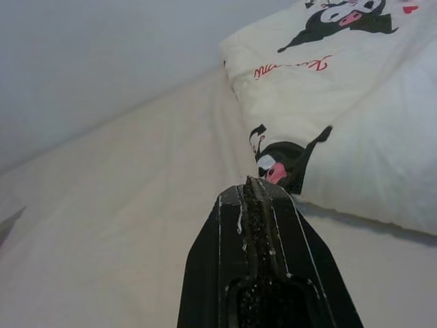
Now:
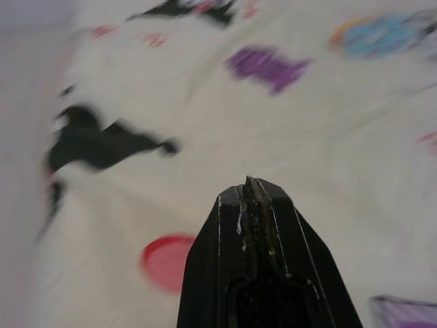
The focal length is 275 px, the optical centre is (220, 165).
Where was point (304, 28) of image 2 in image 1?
out of view
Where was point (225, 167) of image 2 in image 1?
out of view
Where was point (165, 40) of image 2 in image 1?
[329, 62]
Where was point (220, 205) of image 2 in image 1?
on the gripper
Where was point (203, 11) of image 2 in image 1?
[353, 23]
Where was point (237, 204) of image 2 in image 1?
on the gripper
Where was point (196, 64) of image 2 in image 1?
[378, 78]
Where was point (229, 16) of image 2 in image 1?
[388, 17]
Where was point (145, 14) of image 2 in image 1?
[293, 43]
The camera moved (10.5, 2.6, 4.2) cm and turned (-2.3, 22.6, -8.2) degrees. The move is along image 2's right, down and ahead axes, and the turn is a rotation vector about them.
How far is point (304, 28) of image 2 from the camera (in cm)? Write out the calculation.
Match in image 1: out of view, so can't triangulate
Depth ≈ 44.2 cm
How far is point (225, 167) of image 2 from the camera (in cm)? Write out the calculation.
Match in image 1: out of view, so can't triangulate
Depth ≈ 25.5 cm
